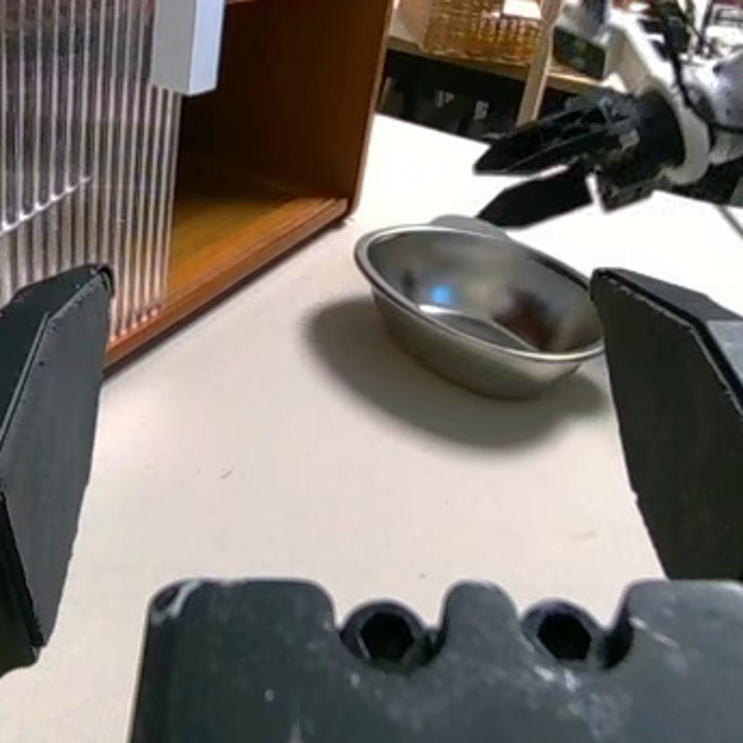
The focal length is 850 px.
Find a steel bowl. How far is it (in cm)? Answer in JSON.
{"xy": [498, 315], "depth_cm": 47.1}
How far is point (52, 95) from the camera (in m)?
0.31
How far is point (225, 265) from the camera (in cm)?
45.6
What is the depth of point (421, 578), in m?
0.29
